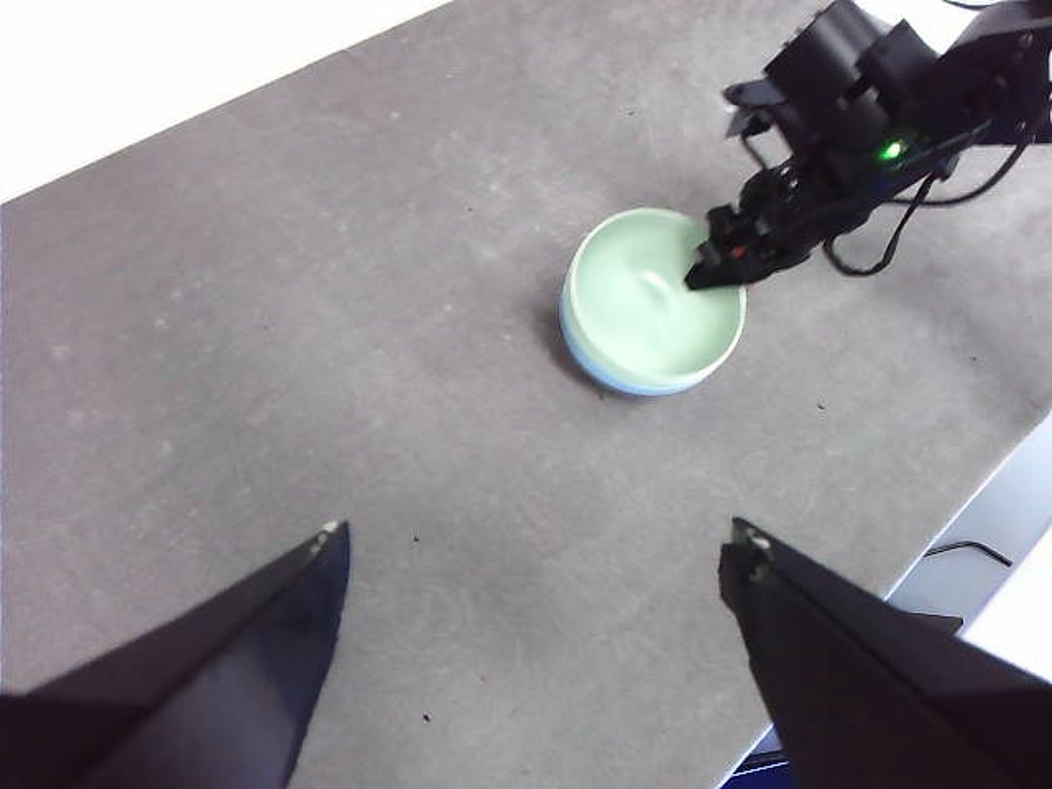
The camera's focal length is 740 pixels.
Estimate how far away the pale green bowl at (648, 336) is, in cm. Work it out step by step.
True span ≈ 15.3 cm
Edges: (595, 229), (700, 381)
Span in pixels = √((700 − 595)² + (381 − 229)²) = 185 px
Distance = focal length × true span / span in pixels = 740 × 15.3 / 185 = 61.2 cm
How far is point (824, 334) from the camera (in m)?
0.68
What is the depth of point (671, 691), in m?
0.51
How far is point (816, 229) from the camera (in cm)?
51.9
